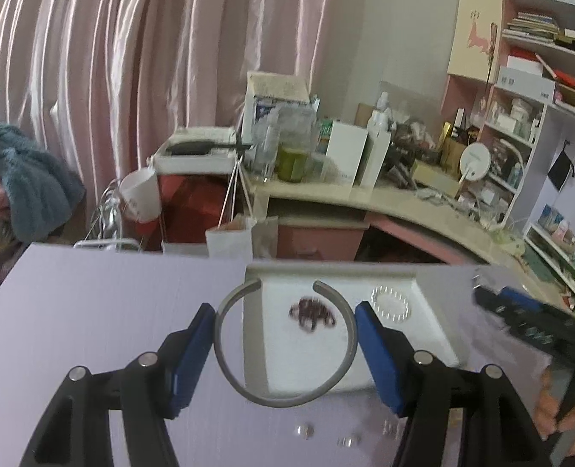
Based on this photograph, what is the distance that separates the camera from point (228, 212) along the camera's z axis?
0.66 m

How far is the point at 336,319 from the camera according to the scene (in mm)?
343

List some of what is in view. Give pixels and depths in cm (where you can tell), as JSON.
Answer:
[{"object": "dark red beaded bracelet", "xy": [312, 313]}, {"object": "white tray", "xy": [330, 270], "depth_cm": 39.4}, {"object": "pearl bracelet", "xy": [389, 304]}, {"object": "lilac table", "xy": [96, 306], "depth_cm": 28.0}, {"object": "grey open cuff bangle", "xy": [283, 403]}]

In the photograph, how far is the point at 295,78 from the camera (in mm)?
740

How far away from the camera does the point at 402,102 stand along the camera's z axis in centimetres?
96.2

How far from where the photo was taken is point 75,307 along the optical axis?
0.27 metres

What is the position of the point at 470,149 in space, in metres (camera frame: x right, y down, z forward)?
(0.769, -0.361, 0.862)

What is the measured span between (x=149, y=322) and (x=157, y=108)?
0.82 metres

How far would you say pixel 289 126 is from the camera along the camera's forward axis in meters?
0.69

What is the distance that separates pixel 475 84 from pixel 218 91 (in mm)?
1133

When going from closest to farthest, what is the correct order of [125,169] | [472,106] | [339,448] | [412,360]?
[412,360], [339,448], [125,169], [472,106]

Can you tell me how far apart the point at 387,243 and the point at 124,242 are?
1043mm

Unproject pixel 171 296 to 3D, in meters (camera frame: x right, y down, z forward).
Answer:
(-0.161, 0.086, 0.329)

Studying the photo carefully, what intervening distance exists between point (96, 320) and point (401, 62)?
130.5 cm

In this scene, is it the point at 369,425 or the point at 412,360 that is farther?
the point at 369,425

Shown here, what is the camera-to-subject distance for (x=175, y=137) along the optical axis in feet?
2.29

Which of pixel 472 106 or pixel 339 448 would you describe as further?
pixel 472 106

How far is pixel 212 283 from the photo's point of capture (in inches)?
14.37
